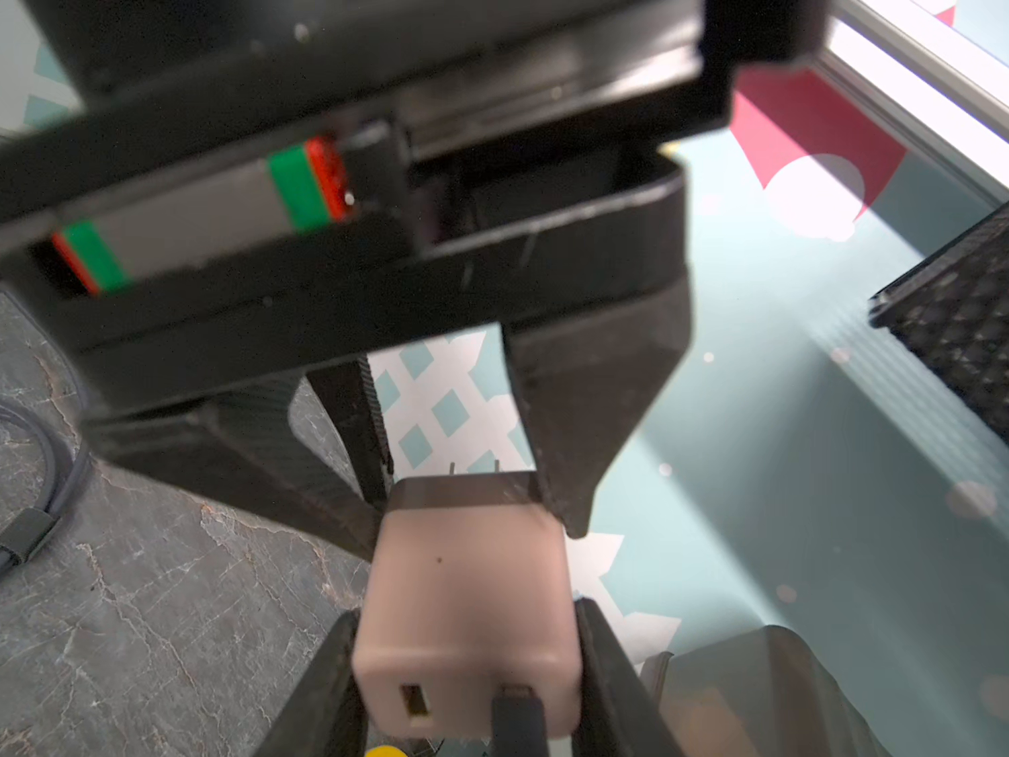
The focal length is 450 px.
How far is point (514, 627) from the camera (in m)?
0.08
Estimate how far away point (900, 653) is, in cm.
24.8
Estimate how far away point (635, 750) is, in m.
0.06
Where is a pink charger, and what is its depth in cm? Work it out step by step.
Location: (467, 626)
Endpoints: (363, 606), (572, 605)
Size in the image = sqrt((572 - 363)^2 + (606 - 605)^2) = 209 px
True size ≈ 3.8 cm
Distance = focal length * true size / size in the image = 450 * 3.8 / 209 = 8.2 cm
